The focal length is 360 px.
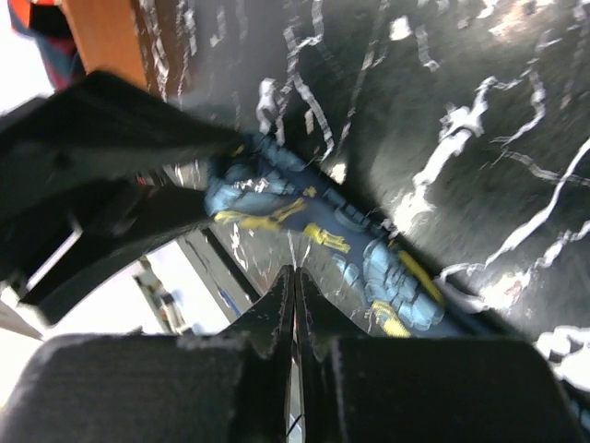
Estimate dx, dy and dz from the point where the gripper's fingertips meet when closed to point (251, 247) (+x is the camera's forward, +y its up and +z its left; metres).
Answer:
(0.159, 0.000, 0.039)

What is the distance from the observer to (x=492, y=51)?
3.79 inches

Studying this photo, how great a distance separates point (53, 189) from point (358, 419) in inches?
6.39

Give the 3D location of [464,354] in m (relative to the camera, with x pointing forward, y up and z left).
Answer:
(0.033, -0.012, -0.015)

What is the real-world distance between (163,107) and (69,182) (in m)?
0.065

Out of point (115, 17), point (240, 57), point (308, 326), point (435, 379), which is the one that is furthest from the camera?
point (115, 17)

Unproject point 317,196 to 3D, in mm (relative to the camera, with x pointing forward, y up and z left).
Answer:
(176, 14, -9)

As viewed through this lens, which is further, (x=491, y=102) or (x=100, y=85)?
(x=100, y=85)

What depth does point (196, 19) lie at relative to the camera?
0.721ft

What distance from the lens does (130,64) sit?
331mm

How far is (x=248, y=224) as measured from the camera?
0.182 m

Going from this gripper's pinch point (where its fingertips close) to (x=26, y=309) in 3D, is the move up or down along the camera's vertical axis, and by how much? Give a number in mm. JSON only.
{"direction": "down", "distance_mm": 20}

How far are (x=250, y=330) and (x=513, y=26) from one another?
0.326ft

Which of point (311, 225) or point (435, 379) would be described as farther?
point (311, 225)

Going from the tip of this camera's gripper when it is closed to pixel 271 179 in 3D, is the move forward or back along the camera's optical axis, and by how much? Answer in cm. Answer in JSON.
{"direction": "forward", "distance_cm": 4.9}

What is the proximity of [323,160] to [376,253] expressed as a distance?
0.053 metres

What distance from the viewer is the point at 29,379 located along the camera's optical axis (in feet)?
0.106

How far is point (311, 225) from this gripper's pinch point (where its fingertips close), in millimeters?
33

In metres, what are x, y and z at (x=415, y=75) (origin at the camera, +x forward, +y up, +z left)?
(0.118, 0.049, -0.038)

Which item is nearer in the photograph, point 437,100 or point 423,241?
point 437,100

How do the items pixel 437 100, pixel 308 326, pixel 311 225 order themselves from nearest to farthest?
pixel 308 326 < pixel 437 100 < pixel 311 225

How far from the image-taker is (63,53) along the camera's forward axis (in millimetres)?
303

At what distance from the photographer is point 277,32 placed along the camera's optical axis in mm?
165

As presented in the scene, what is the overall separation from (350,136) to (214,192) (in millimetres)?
76

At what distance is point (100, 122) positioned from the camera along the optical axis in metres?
0.168

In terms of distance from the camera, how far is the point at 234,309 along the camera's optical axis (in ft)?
1.408

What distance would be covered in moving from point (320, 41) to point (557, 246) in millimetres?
112
